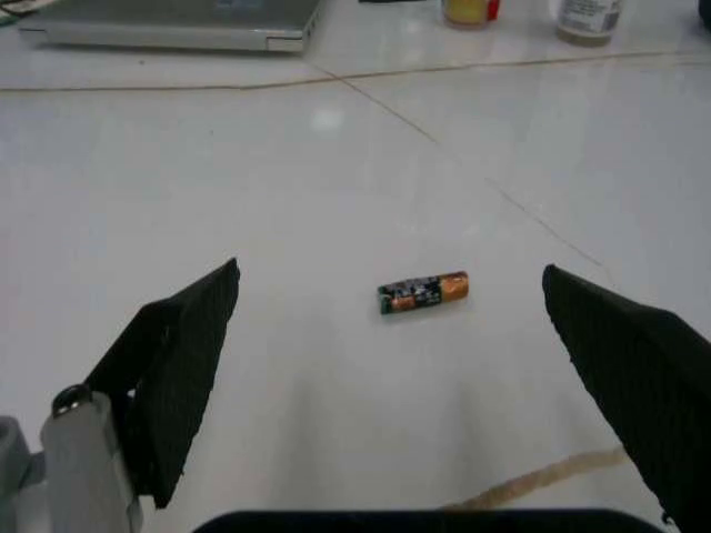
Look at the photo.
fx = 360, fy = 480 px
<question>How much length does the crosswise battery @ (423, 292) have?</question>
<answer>about 4.4 centimetres</answer>
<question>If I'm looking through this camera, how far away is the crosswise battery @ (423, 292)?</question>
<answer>about 17.2 centimetres</answer>
